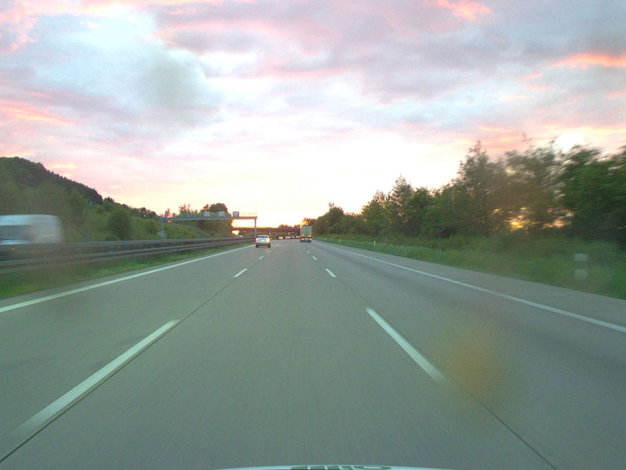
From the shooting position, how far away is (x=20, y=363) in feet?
24.7

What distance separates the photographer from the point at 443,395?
6.16 m

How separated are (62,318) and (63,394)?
5.79 m

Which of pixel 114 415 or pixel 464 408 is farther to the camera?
pixel 464 408

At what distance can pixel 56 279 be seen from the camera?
19626 mm

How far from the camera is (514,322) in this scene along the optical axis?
11441 mm

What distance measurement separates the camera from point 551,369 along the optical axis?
739 cm

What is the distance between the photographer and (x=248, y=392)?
617 cm

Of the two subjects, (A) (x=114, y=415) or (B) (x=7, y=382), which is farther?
(B) (x=7, y=382)

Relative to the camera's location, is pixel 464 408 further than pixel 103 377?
No

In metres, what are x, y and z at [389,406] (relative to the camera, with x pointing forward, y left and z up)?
(5.68, -0.68, -1.47)

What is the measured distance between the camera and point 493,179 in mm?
52601

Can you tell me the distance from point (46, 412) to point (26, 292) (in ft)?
38.3

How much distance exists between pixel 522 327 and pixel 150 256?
86.3 feet

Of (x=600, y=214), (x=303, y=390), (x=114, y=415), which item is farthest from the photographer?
(x=600, y=214)

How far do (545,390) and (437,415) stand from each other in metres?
1.53

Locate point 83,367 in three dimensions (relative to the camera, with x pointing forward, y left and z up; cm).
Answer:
(740, 269, -148)

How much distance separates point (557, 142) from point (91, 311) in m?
42.3

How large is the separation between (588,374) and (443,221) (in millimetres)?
57680

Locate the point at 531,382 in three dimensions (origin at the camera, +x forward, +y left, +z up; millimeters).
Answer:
(6797, -2342, -1502)

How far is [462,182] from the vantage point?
56.6 m

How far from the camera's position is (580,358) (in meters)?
8.11

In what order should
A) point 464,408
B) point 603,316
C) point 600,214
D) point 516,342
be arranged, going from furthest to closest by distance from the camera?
point 600,214, point 603,316, point 516,342, point 464,408
